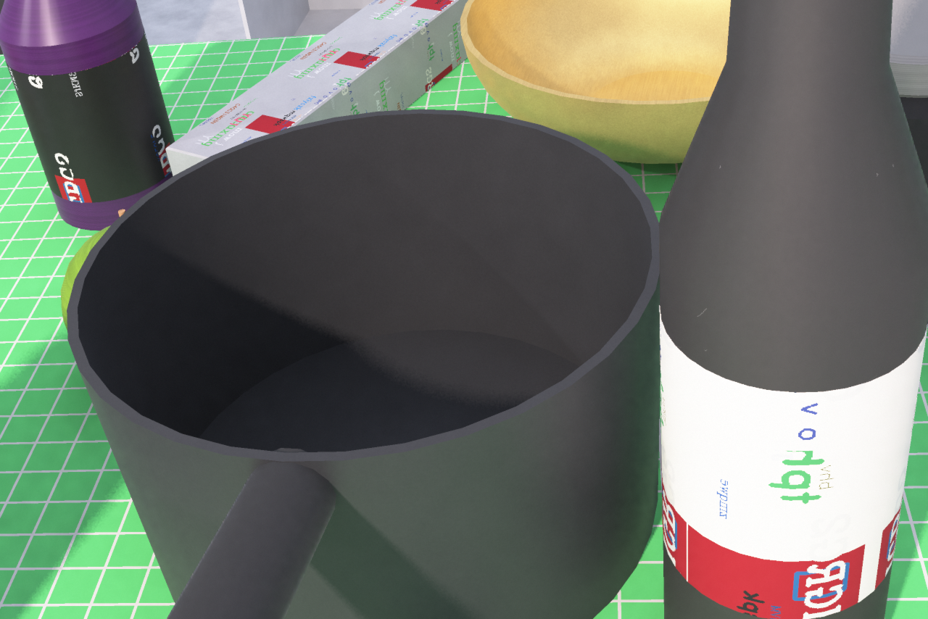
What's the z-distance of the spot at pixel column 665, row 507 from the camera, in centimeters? 33.1 cm
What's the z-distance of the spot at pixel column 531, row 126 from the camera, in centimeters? 41.7 cm
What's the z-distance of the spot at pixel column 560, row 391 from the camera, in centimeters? 31.2 cm
